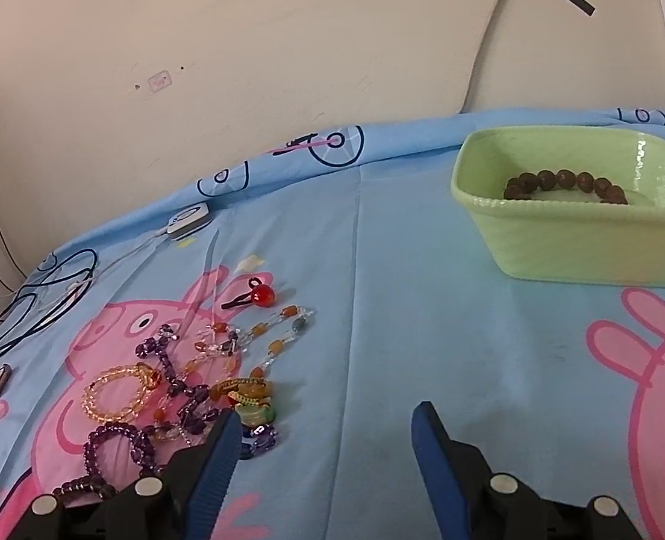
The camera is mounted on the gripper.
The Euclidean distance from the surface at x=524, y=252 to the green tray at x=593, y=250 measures 37 millimeters.
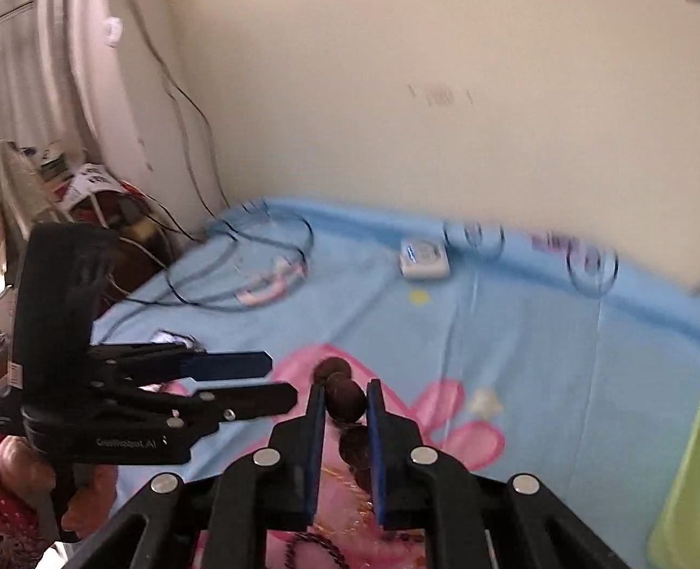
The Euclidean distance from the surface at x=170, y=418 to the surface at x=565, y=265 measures 395 millimeters.
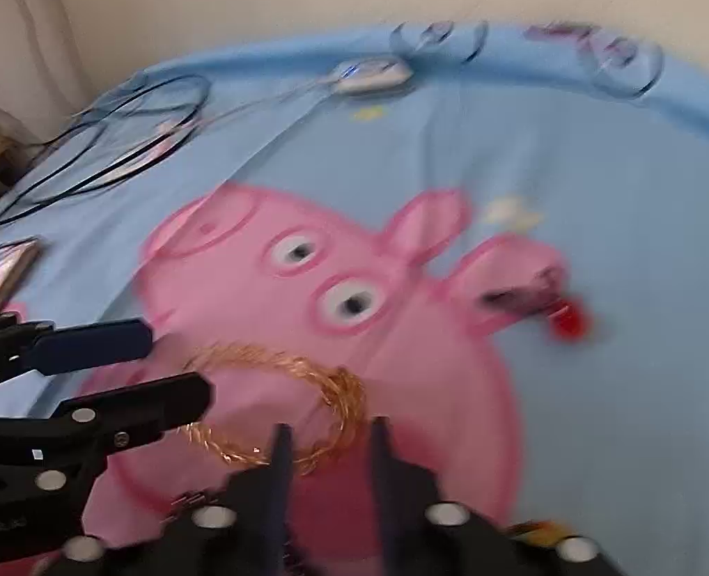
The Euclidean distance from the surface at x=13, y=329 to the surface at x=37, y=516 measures 102 millimeters.
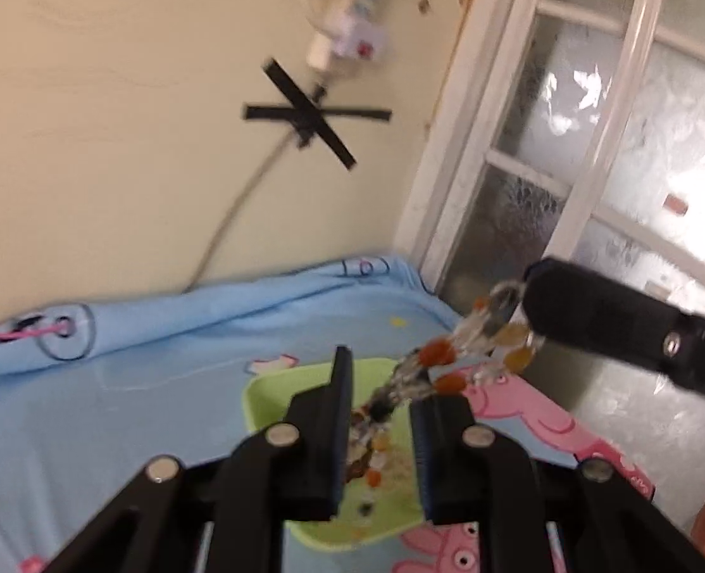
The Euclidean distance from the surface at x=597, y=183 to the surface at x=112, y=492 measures 631 millimeters.
